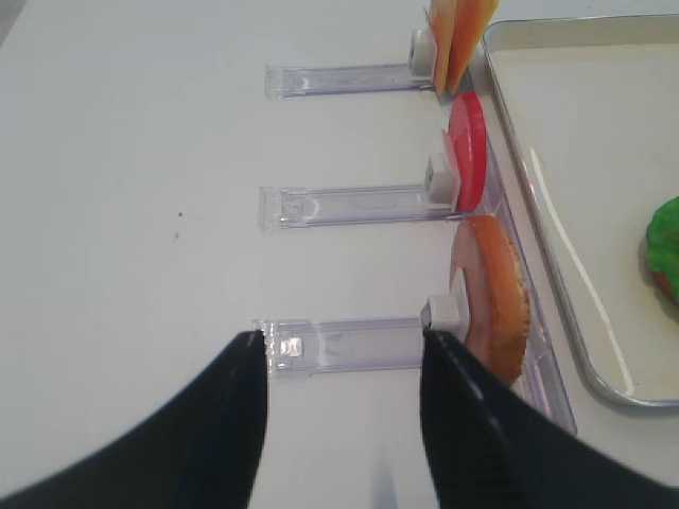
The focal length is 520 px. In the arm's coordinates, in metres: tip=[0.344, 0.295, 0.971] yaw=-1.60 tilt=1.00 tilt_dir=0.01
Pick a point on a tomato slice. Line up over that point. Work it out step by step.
Tomato slice: pixel (465, 127)
Spot straight below the gripper: (364, 499)
Offset right in the picture ≈ 0.076 m
Offset up in the picture ≈ 0.209 m
Picture right, in the arm's axes = (cos(yaw), sin(yaw)) = (cos(-1.60), sin(-1.60)) = (-0.029, -1.000)
Picture up, in the arm's axes = (-sin(yaw), cos(yaw)) = (1.000, -0.029)
Move = offset right × picture right + offset up × picture up = 0.076 × (-0.029, -1.000) + 0.209 × (1.000, -0.029) = (0.207, -0.082) m
Target = tip + move = (0.344, 0.295) + (0.207, -0.082) = (0.551, 0.213) m
Distance to move = √(0.207² + (-0.082)²) = 0.223 m
Lined up before the move (within 0.02 m)? 0.223 ≥ 0.02, so no
